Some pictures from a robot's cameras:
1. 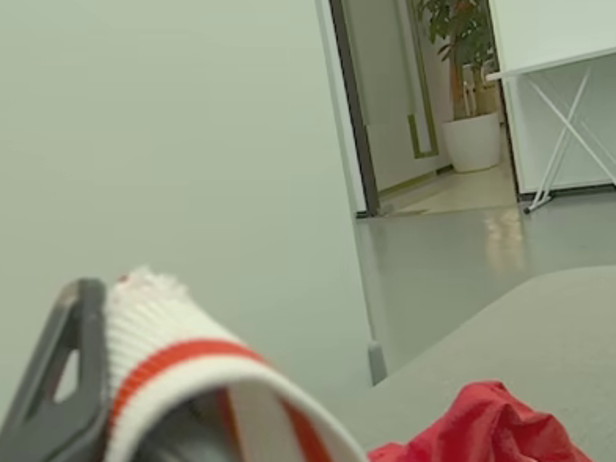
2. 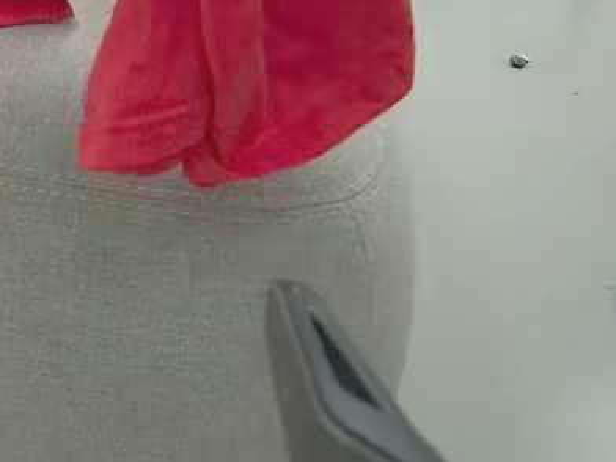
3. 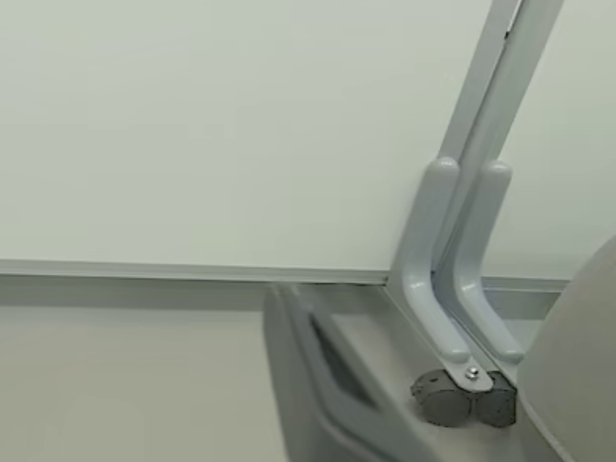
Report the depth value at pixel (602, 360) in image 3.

Looks like 0.70 m.

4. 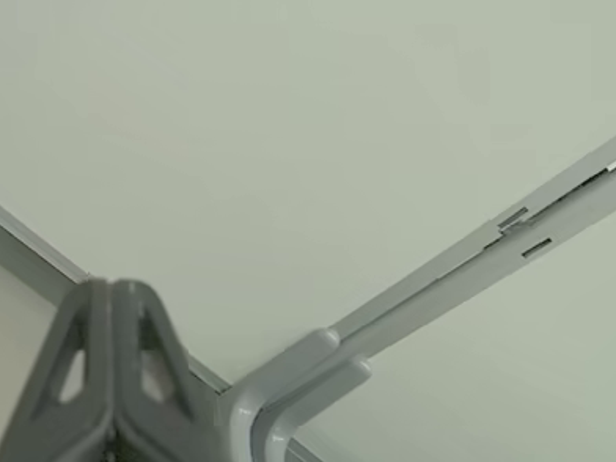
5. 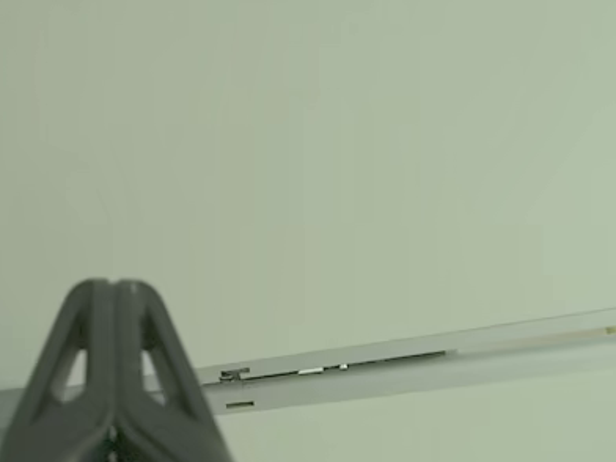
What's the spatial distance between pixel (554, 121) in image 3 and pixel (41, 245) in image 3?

Straight line: 0.60 m.

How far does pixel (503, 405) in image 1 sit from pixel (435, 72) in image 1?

That's roughly 4.86 m.

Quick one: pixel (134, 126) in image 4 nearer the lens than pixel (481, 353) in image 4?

yes

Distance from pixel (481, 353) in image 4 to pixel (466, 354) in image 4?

roughly 0.02 m

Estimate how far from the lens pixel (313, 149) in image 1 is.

About 1.43 m from the camera.

